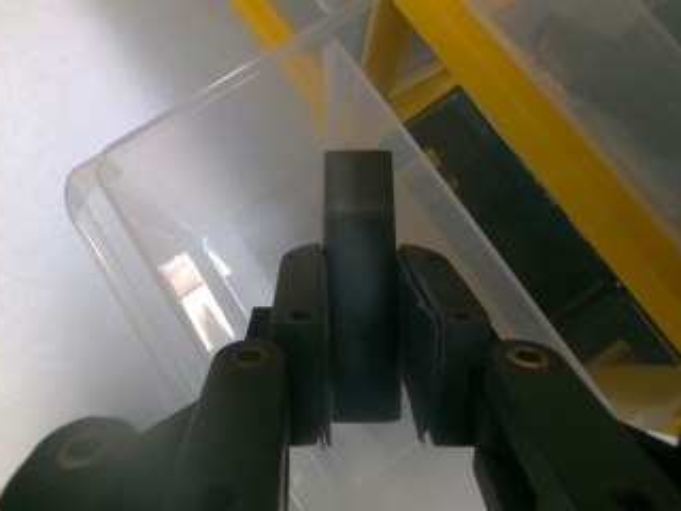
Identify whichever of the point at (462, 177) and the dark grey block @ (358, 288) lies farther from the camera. the point at (462, 177)
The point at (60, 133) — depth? 21.2 cm
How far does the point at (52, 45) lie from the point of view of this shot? 22.2 cm
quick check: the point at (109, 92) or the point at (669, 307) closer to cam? the point at (669, 307)
